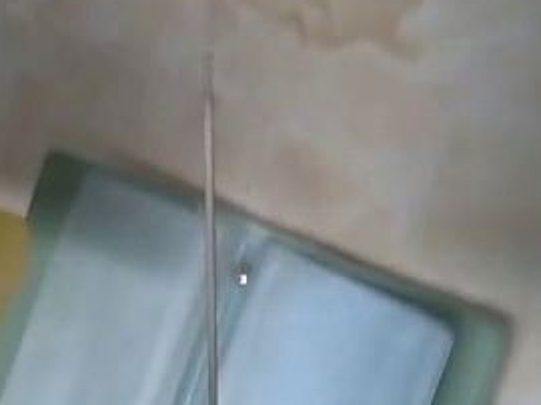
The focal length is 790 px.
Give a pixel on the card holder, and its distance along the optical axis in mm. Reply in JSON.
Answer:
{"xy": [335, 367], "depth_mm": 221}

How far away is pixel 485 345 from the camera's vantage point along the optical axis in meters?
0.208

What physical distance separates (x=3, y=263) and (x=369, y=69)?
117 millimetres

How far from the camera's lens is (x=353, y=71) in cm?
23.5

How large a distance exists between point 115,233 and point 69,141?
0.151 feet

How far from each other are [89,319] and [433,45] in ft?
0.470

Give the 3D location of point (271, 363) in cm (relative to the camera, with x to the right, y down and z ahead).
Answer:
(0.0, 4.7, 23.2)

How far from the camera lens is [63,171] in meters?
0.265

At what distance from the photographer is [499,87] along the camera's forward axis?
215 millimetres

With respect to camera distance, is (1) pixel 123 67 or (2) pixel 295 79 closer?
(2) pixel 295 79

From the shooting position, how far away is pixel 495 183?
21.3 cm

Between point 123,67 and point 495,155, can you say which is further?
point 123,67

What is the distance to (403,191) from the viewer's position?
0.733ft

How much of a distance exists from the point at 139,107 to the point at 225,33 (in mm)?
40

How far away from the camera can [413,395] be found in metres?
0.211

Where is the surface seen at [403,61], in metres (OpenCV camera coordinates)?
(0.038, -0.040, 0.228)

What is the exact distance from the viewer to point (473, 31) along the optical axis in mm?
220

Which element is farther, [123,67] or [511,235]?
[123,67]
